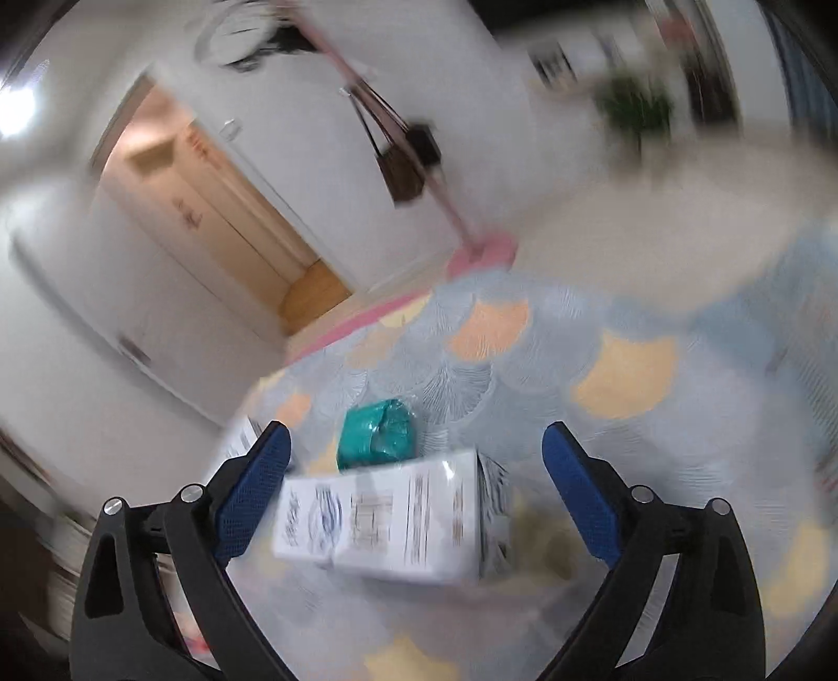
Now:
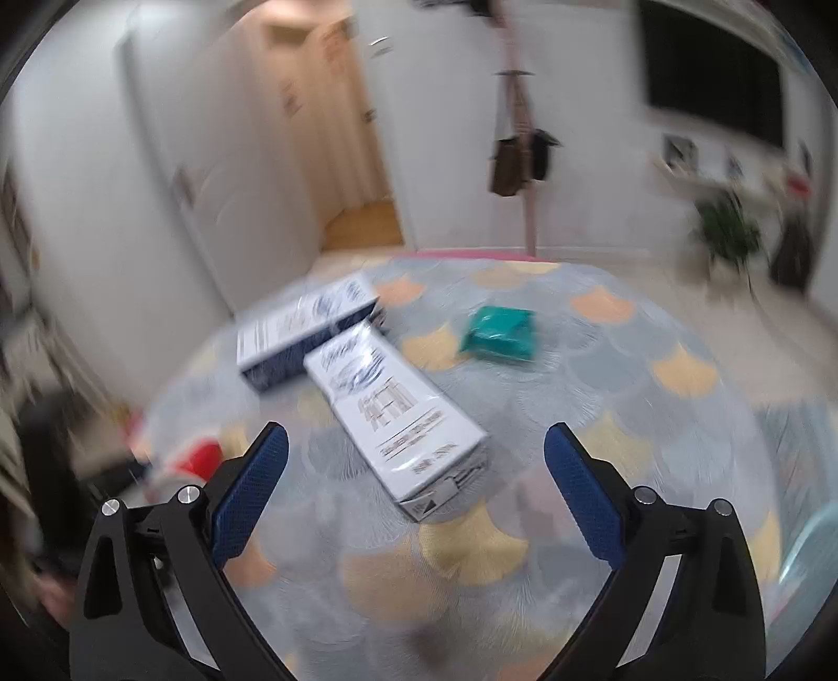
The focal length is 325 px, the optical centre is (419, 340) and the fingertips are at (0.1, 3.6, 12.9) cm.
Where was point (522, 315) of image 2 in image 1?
[382, 410]
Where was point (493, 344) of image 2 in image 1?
[363, 459]
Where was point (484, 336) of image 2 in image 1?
[350, 454]
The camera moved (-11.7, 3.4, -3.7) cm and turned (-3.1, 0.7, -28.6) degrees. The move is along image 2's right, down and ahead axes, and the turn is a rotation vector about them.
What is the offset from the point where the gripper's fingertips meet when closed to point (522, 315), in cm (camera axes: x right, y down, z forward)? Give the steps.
In image 1: (382, 410)
Lens distortion: small
Corrected for the turn = (382, 410) rotated by (3.1, -0.7, 28.6) degrees = (354, 366)
Disparity in x = 354 - 522 = -168 px
Pixels from centre = 354 - 419 = -65 px
Depth = (focal length × move right - pixels from centre × move ahead) / disparity = (325 × (-11.7) - (-65) × (-3.7)) / (-168) = (-3802.5 - 240.5) / (-168) = -4043 / (-168) = 24.1 cm
Right of the camera ≈ 7.9 cm
Down from the camera ≈ -1.9 cm
Offset = (right, down, depth) - fingertips = (7.9, -1.9, 24.1) - (0.1, 3.6, 12.9) = (7.8, -5.5, 11.2) cm
Would closing now pinch that exact spot? no
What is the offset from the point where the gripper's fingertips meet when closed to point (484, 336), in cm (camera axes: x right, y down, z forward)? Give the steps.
In image 1: (350, 454)
Lens distortion: small
Corrected for the turn = (350, 454) rotated by (3.1, -0.7, 28.6) degrees = (306, 389)
Disparity in x = 306 - 484 = -178 px
Pixels from centre = 306 - 419 = -113 px
Depth = (focal length × move right - pixels from centre × move ahead) / disparity = (325 × (-11.7) - (-113) × (-3.7)) / (-178) = (-3802.5 - 418.1) / (-178) = -4220.6 / (-178) = 23.7 cm
Right of the camera = (x - centre x) × depth / focal length = (484 - 419) × 23.7 / 325 = 4.7 cm
Down from the camera = (y - centre y) × depth / focal length = (336 - 340) × 23.7 / 325 = -0.3 cm
Offset = (right, down, depth) - fingertips = (4.7, -0.3, 23.7) - (0.1, 3.6, 12.9) = (4.6, -3.9, 10.8) cm
Would closing now pinch that exact spot? no
